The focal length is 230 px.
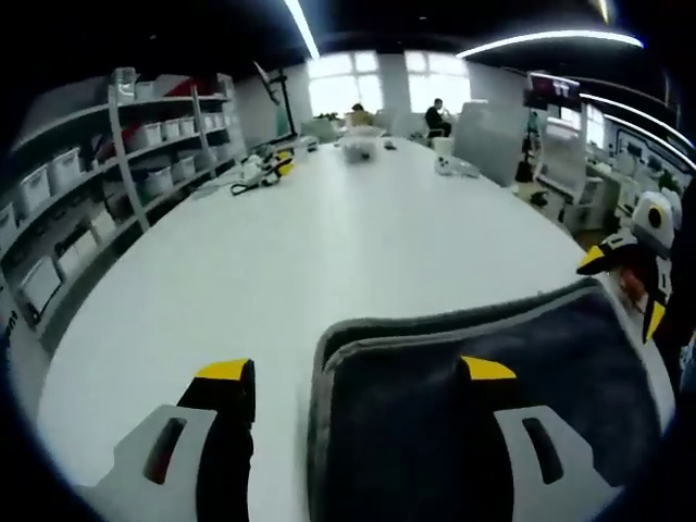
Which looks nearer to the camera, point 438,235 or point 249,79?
point 438,235

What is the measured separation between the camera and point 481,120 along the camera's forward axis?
2.592ft

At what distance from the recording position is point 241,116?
4.39 metres

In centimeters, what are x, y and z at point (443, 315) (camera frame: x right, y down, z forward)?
(8.8, 5.4, 20.7)

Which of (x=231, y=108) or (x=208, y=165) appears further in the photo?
(x=231, y=108)

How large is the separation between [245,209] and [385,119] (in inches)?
125.06

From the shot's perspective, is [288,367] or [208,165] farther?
[208,165]

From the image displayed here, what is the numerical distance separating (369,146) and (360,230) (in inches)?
23.75

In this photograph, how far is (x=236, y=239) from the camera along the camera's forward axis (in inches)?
16.60

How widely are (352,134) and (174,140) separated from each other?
2.93m

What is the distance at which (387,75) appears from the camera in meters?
4.14

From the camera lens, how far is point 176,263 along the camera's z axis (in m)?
0.38

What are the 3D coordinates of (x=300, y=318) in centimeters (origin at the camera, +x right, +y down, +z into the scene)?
(-5.6, 6.3, 24.0)

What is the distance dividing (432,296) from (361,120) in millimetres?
3916

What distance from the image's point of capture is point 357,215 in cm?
43.1

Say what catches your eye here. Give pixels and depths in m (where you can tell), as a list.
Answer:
- white table [358, 240]: 0.356 m
- cup [444, 163]: 0.590 m
- folded grey towel [479, 402]

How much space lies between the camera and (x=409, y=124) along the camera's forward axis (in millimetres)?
4787

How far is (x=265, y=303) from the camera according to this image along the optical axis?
264mm
